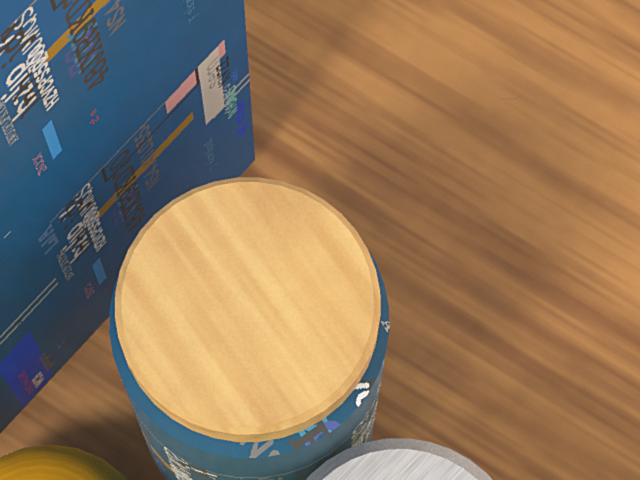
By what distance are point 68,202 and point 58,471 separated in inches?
3.96

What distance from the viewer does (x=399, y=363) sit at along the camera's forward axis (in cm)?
70.7

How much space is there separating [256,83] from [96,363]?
0.120m

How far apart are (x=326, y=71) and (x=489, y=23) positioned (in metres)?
0.064

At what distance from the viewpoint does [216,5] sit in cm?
57.2

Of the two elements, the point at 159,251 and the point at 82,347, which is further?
the point at 82,347

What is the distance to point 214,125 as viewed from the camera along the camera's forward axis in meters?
0.654

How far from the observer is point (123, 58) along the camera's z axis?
0.538 metres

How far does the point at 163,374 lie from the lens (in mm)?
551

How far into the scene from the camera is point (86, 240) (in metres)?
0.624

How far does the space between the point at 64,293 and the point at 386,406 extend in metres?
0.128

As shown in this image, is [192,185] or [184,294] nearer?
[184,294]

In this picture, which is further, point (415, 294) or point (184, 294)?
point (415, 294)

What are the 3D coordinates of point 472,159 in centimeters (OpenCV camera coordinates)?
(5.6, -3.0, 72.9)

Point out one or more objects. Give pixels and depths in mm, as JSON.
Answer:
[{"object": "jar", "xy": [249, 332], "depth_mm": 554}]

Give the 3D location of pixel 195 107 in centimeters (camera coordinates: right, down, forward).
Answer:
(-3.9, -4.1, 62.3)

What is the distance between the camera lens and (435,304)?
71.4 centimetres

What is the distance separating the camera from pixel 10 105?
1.621 feet
